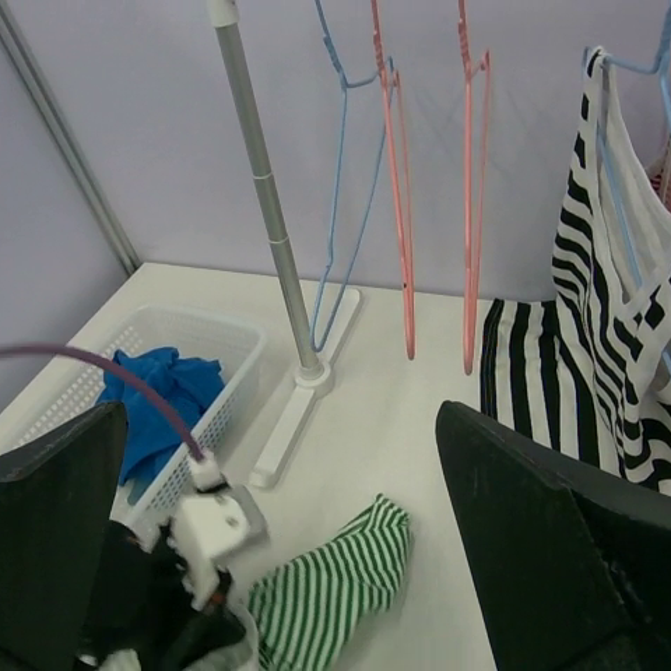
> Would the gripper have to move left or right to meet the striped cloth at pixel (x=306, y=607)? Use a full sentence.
Compared with the jaws, the striped cloth at pixel (x=306, y=607) is off to the right.
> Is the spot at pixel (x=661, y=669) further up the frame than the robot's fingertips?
No.
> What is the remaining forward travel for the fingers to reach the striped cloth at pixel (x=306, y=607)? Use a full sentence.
The approach depth from the fingertips to the striped cloth at pixel (x=306, y=607) is about 6.0 centimeters.
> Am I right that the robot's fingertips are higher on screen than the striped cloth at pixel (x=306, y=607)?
Yes.
